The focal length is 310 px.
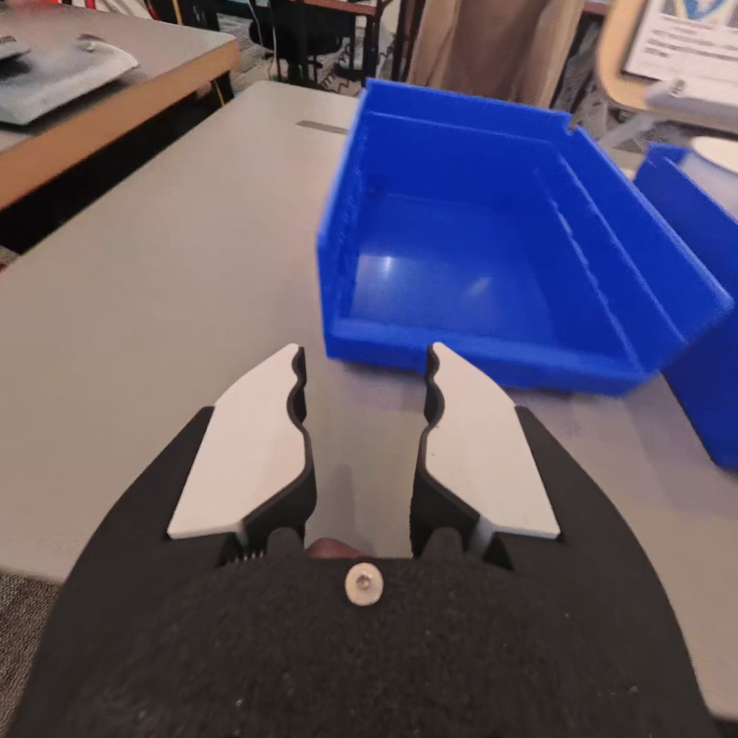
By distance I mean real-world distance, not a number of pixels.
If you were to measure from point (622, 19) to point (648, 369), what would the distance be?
35.6 cm

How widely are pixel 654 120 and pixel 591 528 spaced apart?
0.507 meters

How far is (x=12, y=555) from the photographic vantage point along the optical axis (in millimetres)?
149

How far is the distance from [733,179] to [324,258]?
33.7 centimetres

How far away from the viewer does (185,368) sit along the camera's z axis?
21.8cm

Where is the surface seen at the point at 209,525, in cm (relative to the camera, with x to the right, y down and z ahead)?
(-3.2, 3.1, 6.1)

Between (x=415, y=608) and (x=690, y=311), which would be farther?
(x=690, y=311)

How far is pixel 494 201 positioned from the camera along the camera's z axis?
0.383 meters

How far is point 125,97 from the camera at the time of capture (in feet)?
1.166

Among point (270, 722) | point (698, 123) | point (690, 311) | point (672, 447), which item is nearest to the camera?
point (270, 722)

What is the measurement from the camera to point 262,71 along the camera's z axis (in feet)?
8.935

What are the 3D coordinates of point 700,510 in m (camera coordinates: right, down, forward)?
(0.215, 0.091, 0.200)

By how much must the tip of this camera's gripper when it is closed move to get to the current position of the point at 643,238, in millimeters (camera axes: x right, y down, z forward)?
(187, -79, 67)

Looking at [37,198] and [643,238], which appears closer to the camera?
[643,238]

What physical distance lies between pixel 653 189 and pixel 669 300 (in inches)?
6.98

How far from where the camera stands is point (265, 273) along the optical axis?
282 mm

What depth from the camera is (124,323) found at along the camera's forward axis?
0.233 meters

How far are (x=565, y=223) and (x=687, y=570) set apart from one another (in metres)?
0.274

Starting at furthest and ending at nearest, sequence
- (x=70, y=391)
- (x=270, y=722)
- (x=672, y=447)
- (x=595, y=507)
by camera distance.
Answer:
1. (x=672, y=447)
2. (x=70, y=391)
3. (x=595, y=507)
4. (x=270, y=722)

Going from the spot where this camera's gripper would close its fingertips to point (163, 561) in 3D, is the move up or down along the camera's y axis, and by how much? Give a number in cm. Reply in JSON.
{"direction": "down", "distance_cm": 4.4}

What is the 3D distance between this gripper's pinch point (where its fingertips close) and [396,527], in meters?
0.106

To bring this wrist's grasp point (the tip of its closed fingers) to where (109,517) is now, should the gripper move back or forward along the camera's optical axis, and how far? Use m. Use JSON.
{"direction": "back", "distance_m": 0.081}

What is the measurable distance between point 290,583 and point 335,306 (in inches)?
6.30

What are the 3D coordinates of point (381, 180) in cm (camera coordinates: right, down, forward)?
(1.5, -22.8, 37.5)

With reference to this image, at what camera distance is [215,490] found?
0.221 feet

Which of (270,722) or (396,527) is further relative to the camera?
(396,527)

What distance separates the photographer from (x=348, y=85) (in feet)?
7.390
